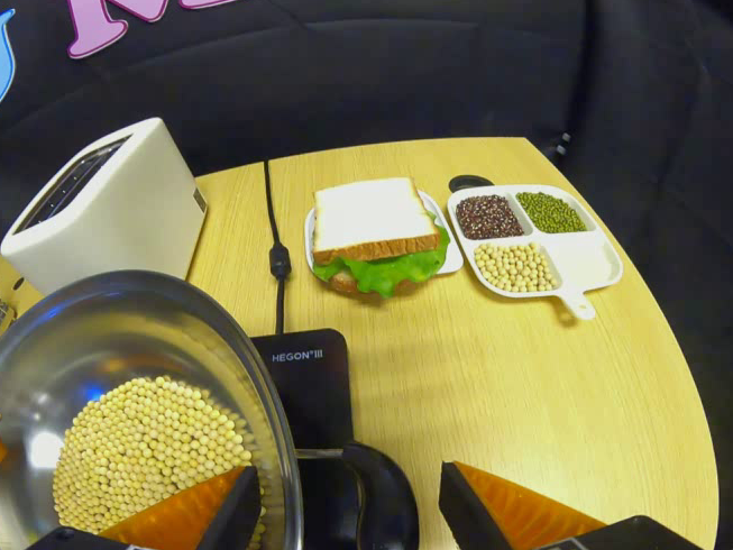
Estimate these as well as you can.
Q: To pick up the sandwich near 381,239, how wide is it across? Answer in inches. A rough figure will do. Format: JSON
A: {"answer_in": 4}
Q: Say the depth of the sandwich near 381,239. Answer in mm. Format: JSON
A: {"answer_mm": 269}
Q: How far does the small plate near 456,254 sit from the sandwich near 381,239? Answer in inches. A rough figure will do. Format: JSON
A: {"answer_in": 3}
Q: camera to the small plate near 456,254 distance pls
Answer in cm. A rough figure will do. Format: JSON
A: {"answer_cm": 30}
